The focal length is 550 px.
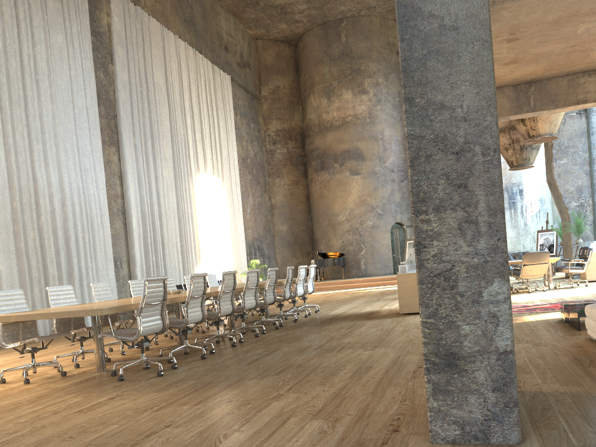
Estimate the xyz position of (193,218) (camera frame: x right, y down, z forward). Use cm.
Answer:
(-333, -14, 1772)

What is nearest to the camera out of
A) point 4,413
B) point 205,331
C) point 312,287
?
point 4,413

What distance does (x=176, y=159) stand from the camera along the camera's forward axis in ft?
56.6

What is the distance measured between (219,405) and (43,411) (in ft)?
5.04

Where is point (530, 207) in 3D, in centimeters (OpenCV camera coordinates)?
(951, -63, 2277)

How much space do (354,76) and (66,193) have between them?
15683mm

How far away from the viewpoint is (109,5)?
15187mm

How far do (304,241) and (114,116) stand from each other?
1315 cm

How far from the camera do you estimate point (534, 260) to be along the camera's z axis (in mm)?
11731

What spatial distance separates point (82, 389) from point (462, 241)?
13.2 ft

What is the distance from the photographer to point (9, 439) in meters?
3.53

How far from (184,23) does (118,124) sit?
6.26 metres

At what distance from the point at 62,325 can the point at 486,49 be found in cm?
600

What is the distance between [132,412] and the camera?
3.99 m

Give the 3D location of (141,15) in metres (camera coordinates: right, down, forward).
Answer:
(-4.42, -5.80, 16.35)

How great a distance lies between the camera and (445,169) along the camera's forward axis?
282 centimetres

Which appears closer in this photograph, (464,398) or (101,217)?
(464,398)

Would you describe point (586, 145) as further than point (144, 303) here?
Yes

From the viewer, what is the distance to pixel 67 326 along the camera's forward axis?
6917 millimetres

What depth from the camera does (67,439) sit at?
3.41 m

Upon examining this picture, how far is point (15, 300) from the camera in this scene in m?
6.25

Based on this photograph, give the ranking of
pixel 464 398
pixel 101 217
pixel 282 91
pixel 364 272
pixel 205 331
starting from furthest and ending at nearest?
pixel 282 91 > pixel 364 272 > pixel 101 217 > pixel 205 331 > pixel 464 398

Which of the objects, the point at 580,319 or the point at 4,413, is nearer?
the point at 4,413
